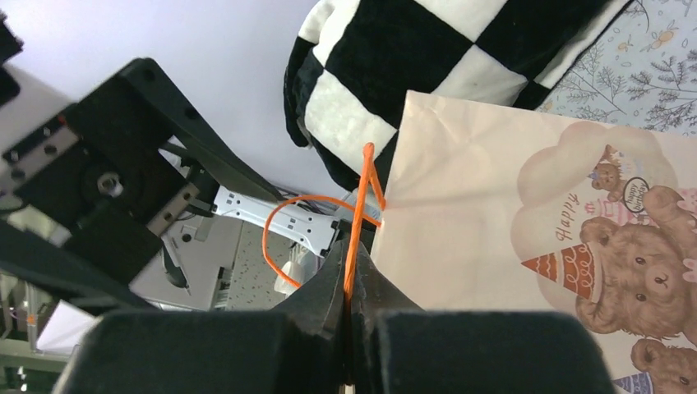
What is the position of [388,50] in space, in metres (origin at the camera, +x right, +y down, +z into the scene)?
(0.048, -0.198, 0.466)

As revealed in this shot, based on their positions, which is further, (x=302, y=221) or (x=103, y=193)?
(x=302, y=221)

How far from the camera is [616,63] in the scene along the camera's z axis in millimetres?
409

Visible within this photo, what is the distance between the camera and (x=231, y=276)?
2417mm

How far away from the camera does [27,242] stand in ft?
0.586

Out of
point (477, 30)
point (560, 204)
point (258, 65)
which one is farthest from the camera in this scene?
point (258, 65)

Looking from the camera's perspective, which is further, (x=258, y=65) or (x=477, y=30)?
(x=258, y=65)

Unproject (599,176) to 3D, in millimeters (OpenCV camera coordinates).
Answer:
(126, -12, 179)

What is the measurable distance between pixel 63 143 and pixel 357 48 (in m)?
0.377

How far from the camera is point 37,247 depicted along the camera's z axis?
18.0cm

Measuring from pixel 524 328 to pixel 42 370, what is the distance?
4.143 meters

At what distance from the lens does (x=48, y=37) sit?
634 mm

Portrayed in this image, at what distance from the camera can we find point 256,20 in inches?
24.57

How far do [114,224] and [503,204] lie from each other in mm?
233

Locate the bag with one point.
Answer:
(493, 238)

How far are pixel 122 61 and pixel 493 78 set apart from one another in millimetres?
664

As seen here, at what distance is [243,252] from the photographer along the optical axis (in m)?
2.548

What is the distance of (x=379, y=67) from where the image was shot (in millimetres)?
482
